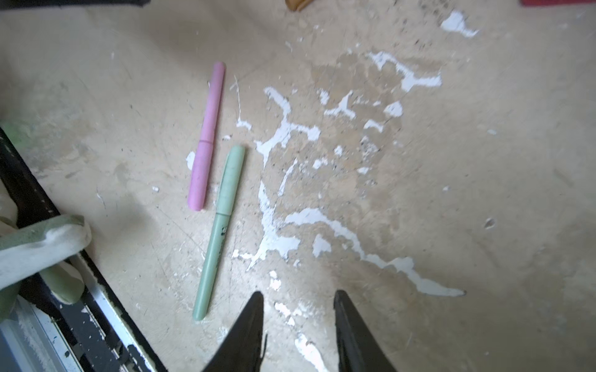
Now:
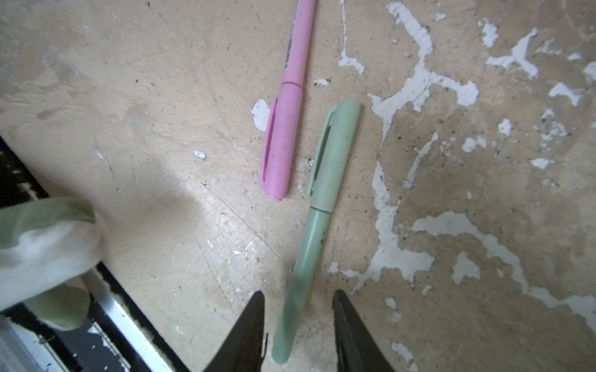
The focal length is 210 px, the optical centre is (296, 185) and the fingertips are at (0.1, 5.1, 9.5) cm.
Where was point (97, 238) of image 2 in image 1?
[84, 234]
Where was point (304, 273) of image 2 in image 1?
[212, 256]
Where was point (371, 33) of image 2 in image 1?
[254, 106]
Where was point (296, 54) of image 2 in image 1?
[206, 124]
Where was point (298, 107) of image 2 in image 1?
[209, 154]
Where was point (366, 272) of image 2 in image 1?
[256, 254]
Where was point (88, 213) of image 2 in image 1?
[80, 220]
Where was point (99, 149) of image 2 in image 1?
[98, 192]
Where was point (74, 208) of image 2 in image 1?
[74, 218]
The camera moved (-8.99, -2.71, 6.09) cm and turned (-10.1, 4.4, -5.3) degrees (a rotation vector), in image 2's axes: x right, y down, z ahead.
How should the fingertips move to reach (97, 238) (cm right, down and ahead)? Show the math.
Same point in image 1: (84, 234)
Lens distortion: small
With the camera's turn undone = (84, 234) rotated by (10.1, -4.4, 5.3) degrees = (51, 177)
Shift in y = 177 - 238 = -61 px
Pixels from centre = 177 - 185 = -8 px
Depth = (focal length × move down - pixels from centre × move ahead) / shift = (210 × (-2.71) - (-8) × 6.09) / (-61) = (-569.1 - (-48.72)) / (-61) = -520.38 / (-61) = 8.5 cm
Right of the camera ≈ -8.1 cm
Down from the camera ≈ 2.0 cm
From the fingertips = (right, down, depth) - fingertips = (-8.1, 2.0, 8.5) - (0.1, 5.1, 9.5) = (-8.2, -3.1, -1.0) cm
Would closing now pinch that exact spot? no
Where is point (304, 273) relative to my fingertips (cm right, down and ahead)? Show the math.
Same point in image 1: (212, 256)
Lens distortion: small
With the camera's turn undone = (212, 256) rotated by (10.1, -4.4, 5.3) degrees = (192, 210)
Shift in x = 192 - 304 = -112 px
Pixels from centre = 192 - 296 = -104 px
Depth = (focal length × move right - pixels from centre × move ahead) / shift = (210 × (-8.99) - (-104) × 6.09) / (-112) = (-1887.9 - (-633.36)) / (-112) = -1254.54 / (-112) = 11.2 cm
Right of the camera ≈ 0.4 cm
Down from the camera ≈ 4.4 cm
From the fingertips = (right, down, depth) - fingertips = (0.4, 4.4, 11.2) - (0.1, 5.1, 9.5) = (0.3, -0.7, 1.7) cm
Would closing now pinch that exact spot? no
